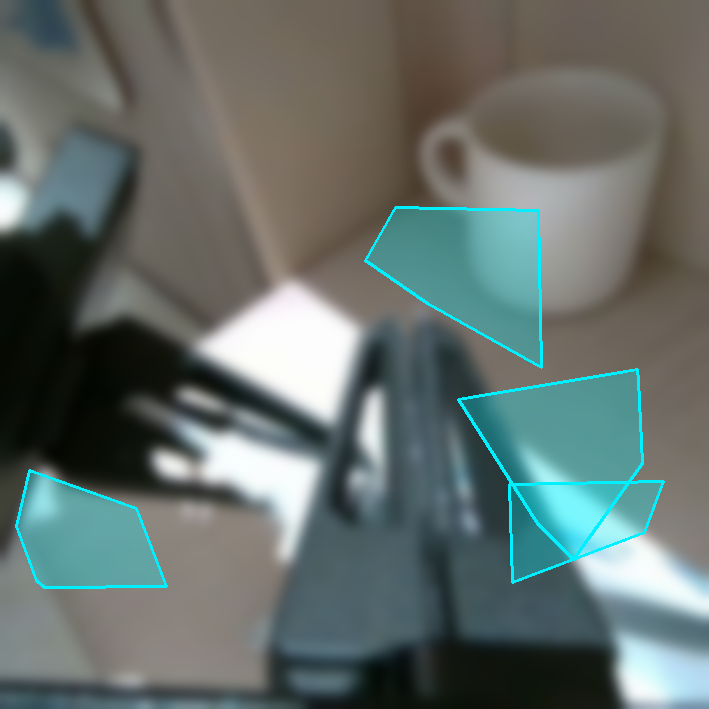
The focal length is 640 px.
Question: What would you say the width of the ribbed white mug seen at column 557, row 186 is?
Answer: Approximately 10.0 cm.

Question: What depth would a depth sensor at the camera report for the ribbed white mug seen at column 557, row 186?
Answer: Roughly 27.5 cm from the viewpoint.

